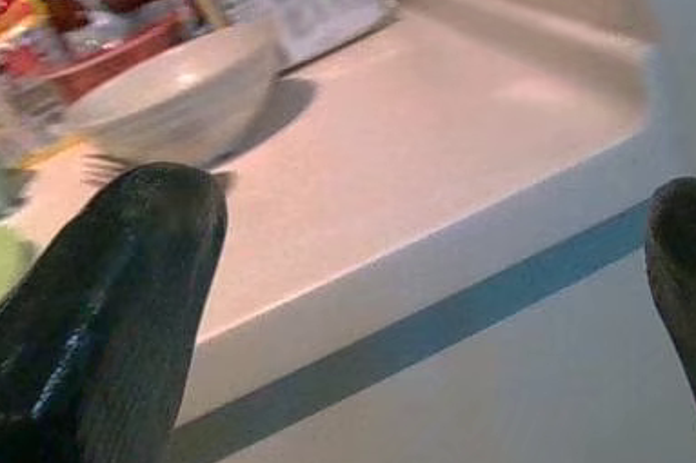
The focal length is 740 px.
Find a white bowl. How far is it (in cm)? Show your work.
Position in the image: (186, 104)
Endpoints: (99, 146), (277, 65)
Apparent span = √((277 - 99)² + (146 - 65)²) = 196 px
True span ≈ 12.4 cm
Depth = focal length · true span / apparent span = 740 · 12.4 / 196 = 46.8 cm
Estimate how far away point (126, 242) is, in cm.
7.4
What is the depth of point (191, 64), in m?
0.554
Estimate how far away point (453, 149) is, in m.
0.369
